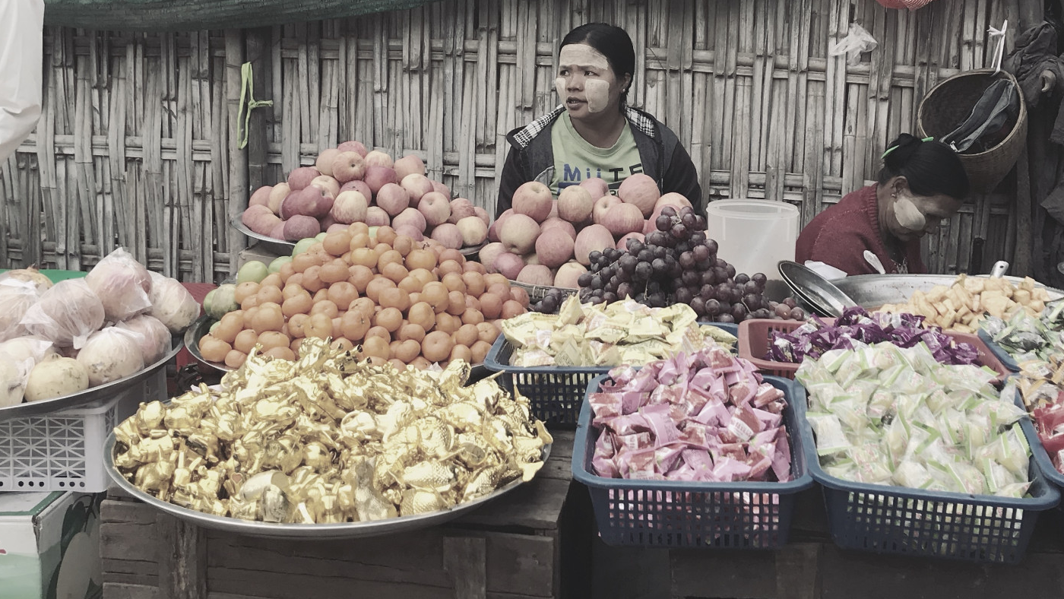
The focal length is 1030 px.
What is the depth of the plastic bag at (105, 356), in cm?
228.7
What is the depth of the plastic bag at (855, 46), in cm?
416.0
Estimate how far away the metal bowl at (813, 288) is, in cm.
274.2
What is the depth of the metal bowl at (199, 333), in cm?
259.2
